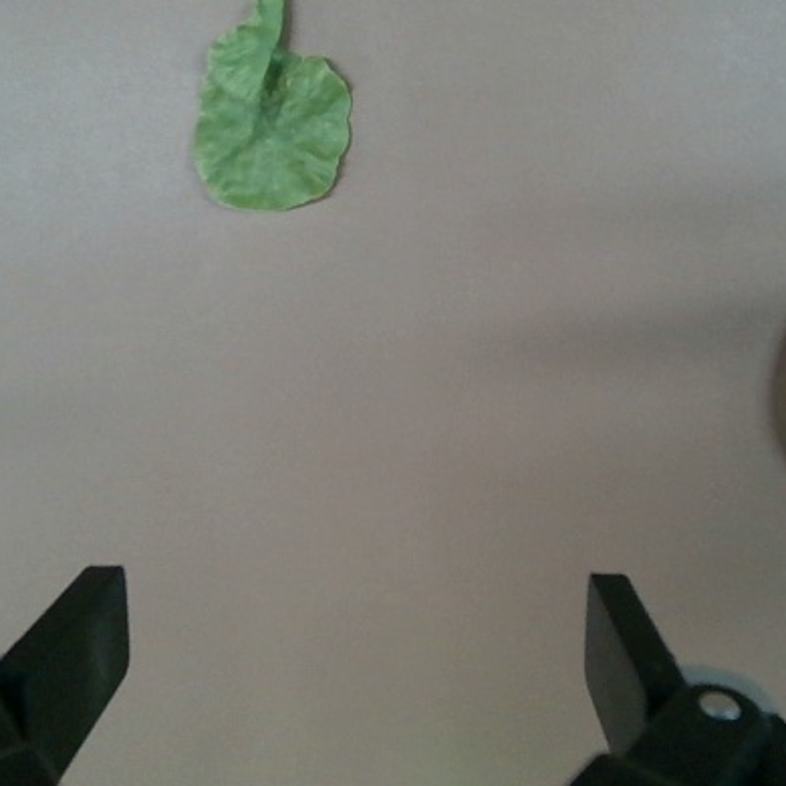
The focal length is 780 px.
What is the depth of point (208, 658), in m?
0.613
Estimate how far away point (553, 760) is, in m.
0.629
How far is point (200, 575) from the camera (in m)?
0.598
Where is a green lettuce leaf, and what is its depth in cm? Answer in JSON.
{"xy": [273, 132], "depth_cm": 52.9}
